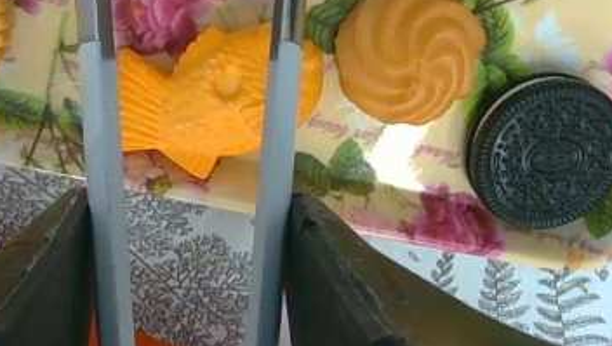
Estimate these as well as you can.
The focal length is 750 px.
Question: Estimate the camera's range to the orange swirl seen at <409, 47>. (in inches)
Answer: 8.2 in

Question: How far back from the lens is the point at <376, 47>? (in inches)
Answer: 8.2 in

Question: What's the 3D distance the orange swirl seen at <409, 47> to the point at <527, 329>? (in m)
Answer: 0.116 m

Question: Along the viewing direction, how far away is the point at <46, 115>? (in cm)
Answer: 20.5 cm

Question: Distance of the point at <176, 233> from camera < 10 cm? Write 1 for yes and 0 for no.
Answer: 0

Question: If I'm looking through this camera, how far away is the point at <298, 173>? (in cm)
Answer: 22.5 cm

